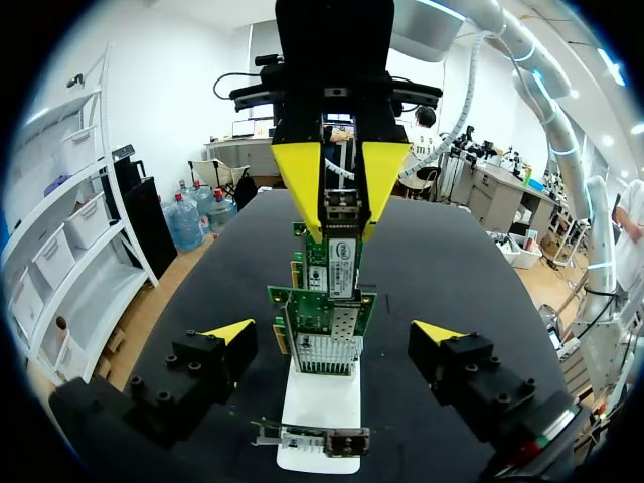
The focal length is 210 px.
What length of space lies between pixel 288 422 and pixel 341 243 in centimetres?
19.5

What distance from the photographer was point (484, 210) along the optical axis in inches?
61.47

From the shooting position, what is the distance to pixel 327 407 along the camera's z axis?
174mm

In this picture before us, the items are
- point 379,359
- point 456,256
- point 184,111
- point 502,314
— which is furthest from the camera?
point 184,111

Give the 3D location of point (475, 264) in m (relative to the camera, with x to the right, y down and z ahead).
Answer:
(0.308, 0.039, 0.380)

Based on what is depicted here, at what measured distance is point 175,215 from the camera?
1357mm

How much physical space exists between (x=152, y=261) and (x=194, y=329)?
4.844 ft

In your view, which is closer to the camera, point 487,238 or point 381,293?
point 381,293

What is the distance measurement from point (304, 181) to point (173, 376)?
0.355 ft

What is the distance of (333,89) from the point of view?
0.12 metres

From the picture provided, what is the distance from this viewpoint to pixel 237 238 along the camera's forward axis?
1.376 feet

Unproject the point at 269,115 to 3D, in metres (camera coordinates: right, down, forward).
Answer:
(-0.929, -1.932, 2.600)

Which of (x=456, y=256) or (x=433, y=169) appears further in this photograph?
(x=433, y=169)

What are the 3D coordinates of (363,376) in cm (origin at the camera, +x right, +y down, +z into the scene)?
(3.6, 15.0, 20.8)

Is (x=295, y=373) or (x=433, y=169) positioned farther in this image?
(x=433, y=169)

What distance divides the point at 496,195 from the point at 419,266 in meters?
1.71

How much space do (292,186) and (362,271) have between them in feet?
0.88

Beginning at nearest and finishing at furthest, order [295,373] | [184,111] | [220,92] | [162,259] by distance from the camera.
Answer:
[295,373] < [162,259] < [184,111] < [220,92]

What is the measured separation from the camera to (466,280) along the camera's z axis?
342mm

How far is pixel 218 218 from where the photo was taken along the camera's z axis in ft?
4.59

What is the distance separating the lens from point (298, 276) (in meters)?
0.21

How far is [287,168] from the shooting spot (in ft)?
0.36

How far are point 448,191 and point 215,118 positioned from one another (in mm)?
3131
